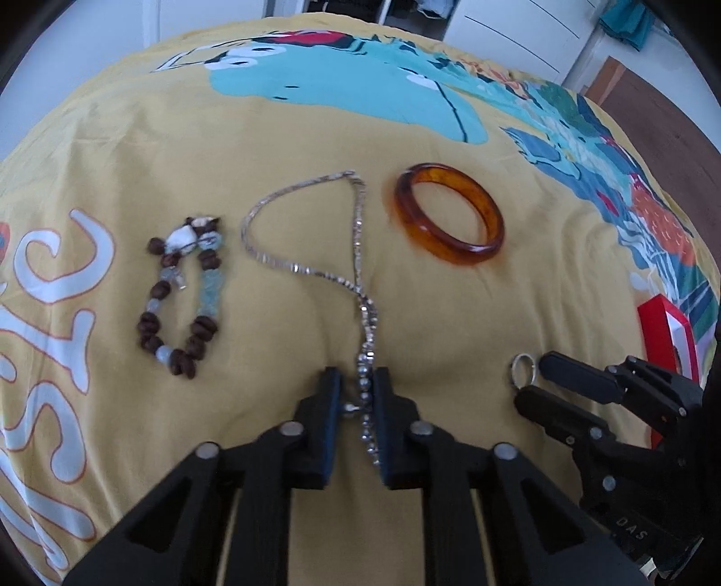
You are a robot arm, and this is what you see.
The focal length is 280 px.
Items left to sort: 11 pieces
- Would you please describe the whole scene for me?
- A yellow cloth with colourful cartoon-like prints and pale lettering is spread out, with a beaded bracelet, a sparkly silver chain, an amber-coloured bangle and a small silver ring lying on it. Black gripper jaws reach in from the bottom around the chain, and a second black gripper is at the right near the ring. White panels, possibly furniture or doors, can be seen in the background.
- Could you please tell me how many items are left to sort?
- 11 pieces
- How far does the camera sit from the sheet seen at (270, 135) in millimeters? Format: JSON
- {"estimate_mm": 154}
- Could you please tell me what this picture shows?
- Several pieces of jewellery are laid out on a yellow printed cloth, with black gripper jaws closing around a sparkly silver chain.
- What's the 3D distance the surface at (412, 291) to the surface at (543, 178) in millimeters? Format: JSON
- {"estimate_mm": 235}
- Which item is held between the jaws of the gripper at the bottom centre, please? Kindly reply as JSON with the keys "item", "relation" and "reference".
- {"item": "sparkly silver chain", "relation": "between", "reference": "black gripper jaws"}
